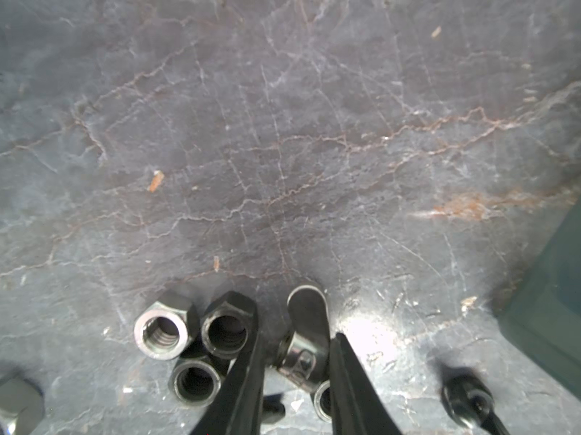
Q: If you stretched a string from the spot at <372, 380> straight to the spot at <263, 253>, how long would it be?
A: Approximately 2.9 in.
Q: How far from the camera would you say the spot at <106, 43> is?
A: 3.5 in.
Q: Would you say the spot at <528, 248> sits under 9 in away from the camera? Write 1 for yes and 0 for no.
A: 1
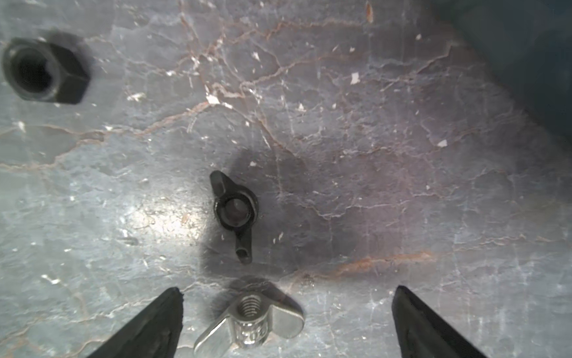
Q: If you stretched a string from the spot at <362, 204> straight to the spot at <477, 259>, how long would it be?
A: Approximately 2.9 in.
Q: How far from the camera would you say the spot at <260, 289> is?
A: 4.7 in.
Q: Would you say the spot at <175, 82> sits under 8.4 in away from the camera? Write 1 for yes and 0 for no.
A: 1
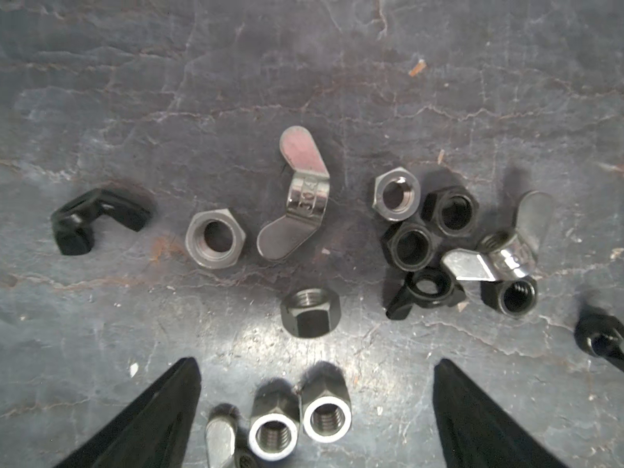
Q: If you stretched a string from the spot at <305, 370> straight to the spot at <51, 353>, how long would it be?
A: Approximately 4.7 in.
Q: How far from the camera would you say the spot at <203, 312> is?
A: 5.0 in.
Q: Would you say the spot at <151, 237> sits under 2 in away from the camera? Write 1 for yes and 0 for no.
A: 0
